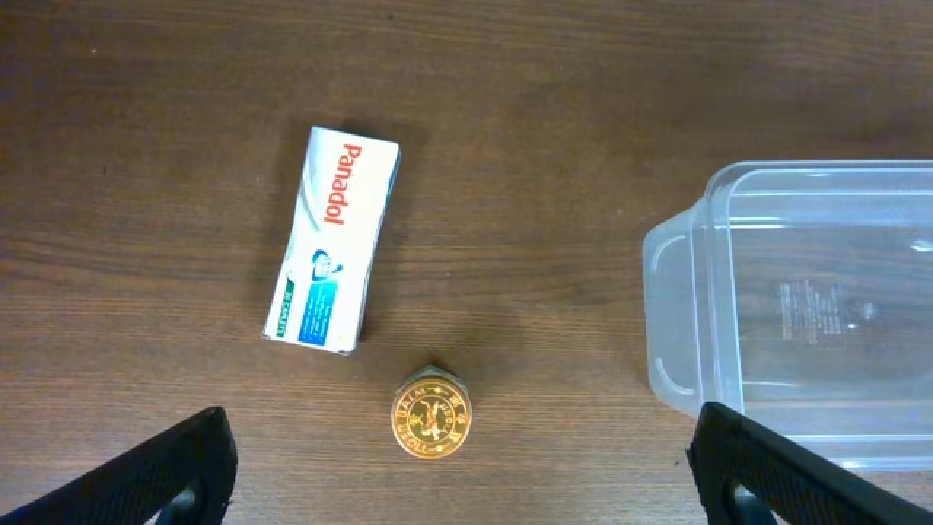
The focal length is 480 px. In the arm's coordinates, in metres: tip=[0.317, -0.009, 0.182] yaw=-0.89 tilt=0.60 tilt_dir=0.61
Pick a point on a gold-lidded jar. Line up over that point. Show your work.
Gold-lidded jar: pixel (432, 409)
Spot straight below the gripper: (448, 364)
Error right in the image ≈ -0.009 m
Error up in the image ≈ -0.017 m
Image right, in the arm's axes = (cos(yaw), sin(yaw)) = (cos(-0.89), sin(-0.89)) = (0.629, -0.777)
Image up, in the arm's axes = (-sin(yaw), cos(yaw)) = (0.777, 0.629)
Move = error right × image right + error up × image up = -0.009 × (0.629, -0.777) + (-0.017) × (0.777, 0.629) = (-0.019, -0.004) m
New position = tip + move = (0.317, -0.009) + (-0.019, -0.004) = (0.298, -0.013) m
Distance to move = √((-0.019)² + (-0.004)²) = 0.019 m
Lined up before moving (within 0.02 m)? 0.019 < 0.02, so yes
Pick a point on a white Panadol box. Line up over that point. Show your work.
White Panadol box: pixel (352, 161)
Spot straight below the gripper: (448, 364)
Error right in the image ≈ -0.058 m
Error up in the image ≈ 0.115 m
Image right, in the arm's axes = (cos(yaw), sin(yaw)) = (cos(-0.89), sin(-0.89)) = (0.629, -0.777)
Image up, in the arm's axes = (-sin(yaw), cos(yaw)) = (0.777, 0.629)
Move = error right × image right + error up × image up = -0.058 × (0.629, -0.777) + 0.115 × (0.777, 0.629) = (0.053, 0.117) m
New position = tip + move = (0.317, -0.009) + (0.053, 0.117) = (0.370, 0.108) m
Distance to move = √(0.053² + 0.117²) = 0.128 m
Lined up before moving (within 0.02 m)? 0.128 ≥ 0.02, so no
